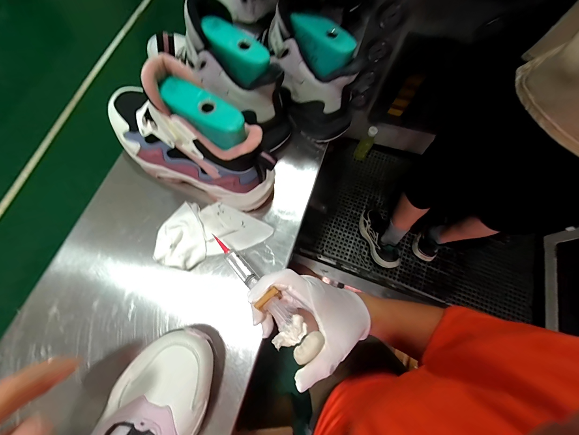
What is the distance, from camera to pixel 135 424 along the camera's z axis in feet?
0.721

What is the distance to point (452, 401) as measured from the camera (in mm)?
214

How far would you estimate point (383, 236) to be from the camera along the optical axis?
0.991m

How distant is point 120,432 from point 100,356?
11.9 cm

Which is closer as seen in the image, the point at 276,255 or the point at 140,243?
the point at 276,255

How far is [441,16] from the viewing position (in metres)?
0.777

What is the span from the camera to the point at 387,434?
22.2cm

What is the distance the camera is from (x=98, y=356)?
30.1cm

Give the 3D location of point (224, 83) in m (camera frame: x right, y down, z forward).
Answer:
(-0.078, -0.161, 0.306)

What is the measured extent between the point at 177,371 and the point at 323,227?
37.70 inches

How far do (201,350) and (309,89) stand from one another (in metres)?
0.332

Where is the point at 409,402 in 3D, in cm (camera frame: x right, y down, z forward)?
(11.2, 17.4, 23.8)

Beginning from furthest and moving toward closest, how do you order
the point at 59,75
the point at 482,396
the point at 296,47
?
the point at 59,75 > the point at 296,47 > the point at 482,396

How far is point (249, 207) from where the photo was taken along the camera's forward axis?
0.356m

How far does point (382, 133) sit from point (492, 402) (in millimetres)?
1138

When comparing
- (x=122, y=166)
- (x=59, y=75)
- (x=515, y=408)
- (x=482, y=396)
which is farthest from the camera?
(x=59, y=75)

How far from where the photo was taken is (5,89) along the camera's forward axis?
25.62 inches

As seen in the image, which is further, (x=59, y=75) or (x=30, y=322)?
(x=59, y=75)

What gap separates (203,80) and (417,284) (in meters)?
1.112

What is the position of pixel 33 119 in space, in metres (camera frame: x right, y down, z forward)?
(-0.732, -0.280, 0.724)

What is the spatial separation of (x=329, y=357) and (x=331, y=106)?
29.6cm

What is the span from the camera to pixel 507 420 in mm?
179

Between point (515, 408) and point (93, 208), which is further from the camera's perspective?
point (93, 208)
